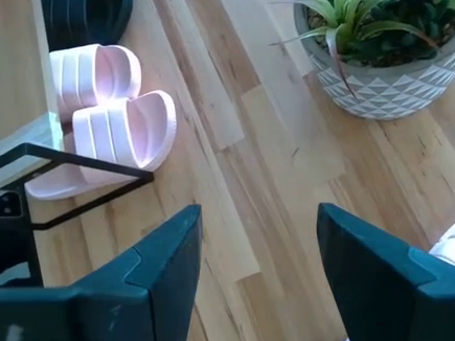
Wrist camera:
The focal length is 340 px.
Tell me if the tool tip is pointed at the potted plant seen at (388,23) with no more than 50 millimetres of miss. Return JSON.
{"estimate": false}
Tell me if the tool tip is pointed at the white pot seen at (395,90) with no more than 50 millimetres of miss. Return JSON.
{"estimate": false}
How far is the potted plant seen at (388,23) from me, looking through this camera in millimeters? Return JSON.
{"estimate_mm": 205}
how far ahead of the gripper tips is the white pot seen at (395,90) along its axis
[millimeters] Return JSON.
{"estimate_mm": 163}
